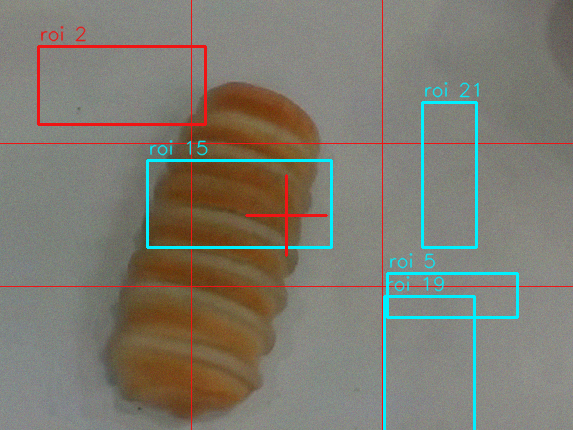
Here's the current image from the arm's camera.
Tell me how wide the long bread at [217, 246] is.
63 millimetres
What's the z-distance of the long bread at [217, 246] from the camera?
409 millimetres
